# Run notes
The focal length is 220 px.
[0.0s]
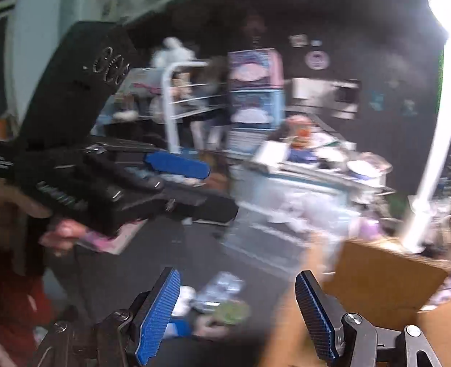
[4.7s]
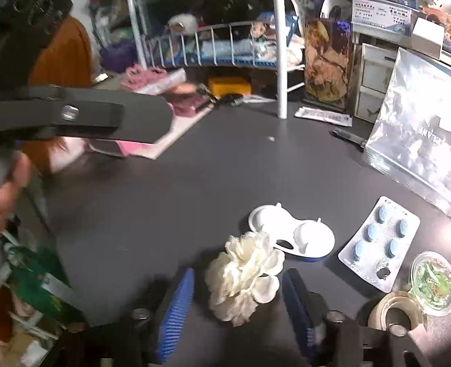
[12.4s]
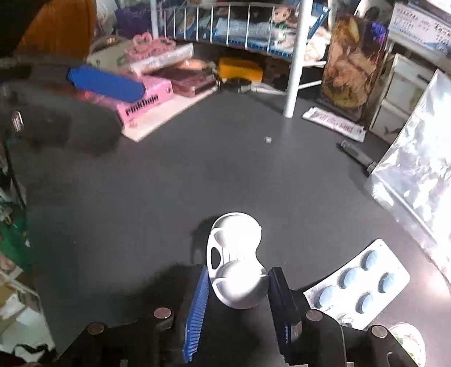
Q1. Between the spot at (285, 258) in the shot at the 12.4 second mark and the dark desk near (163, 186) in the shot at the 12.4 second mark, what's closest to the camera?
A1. the spot at (285, 258) in the shot at the 12.4 second mark

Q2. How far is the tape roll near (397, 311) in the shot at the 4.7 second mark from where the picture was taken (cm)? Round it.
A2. ~9 centimeters

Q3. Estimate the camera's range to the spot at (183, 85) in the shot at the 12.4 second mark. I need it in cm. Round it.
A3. ~30 centimeters

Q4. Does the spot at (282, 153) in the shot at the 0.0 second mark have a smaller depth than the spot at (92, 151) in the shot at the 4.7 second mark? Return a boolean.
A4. false

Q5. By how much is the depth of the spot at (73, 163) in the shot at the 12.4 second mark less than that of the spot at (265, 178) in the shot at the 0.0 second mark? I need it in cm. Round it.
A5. 22 centimeters

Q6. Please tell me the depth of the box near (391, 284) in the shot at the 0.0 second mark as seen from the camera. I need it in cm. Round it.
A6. ~16 centimeters

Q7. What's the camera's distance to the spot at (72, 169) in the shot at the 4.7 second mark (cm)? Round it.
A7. ~29 centimeters

